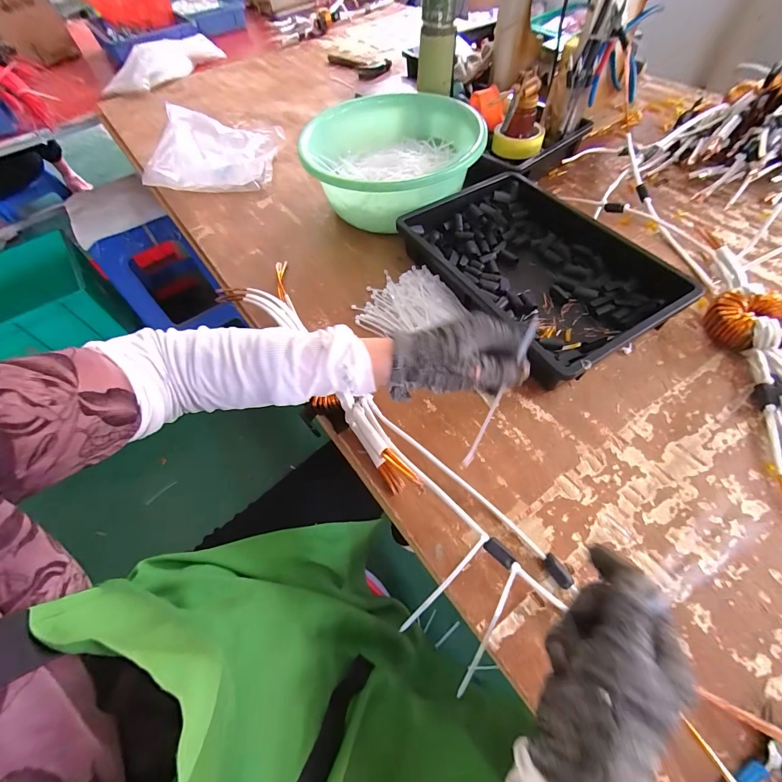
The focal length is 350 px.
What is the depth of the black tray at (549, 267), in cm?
53.2
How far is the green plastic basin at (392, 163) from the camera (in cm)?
64.2
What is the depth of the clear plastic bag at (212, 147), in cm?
74.6
